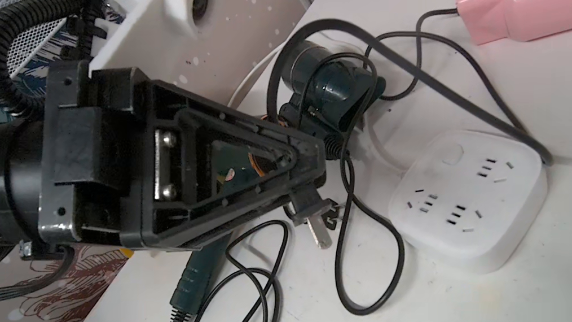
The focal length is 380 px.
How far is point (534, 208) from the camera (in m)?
0.267
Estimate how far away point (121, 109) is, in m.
0.151
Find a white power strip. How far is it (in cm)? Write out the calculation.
Position in the image: (469, 196)
Edge pixels: (435, 256), (504, 137)
Size in the image = √((504 − 435)² + (256 − 137)²) = 138 px
True size ≈ 10.1 cm
Depth = focal length × true size ÷ size in the image = 380 × 10.1 ÷ 138 = 27.8 cm
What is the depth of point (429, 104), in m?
0.399
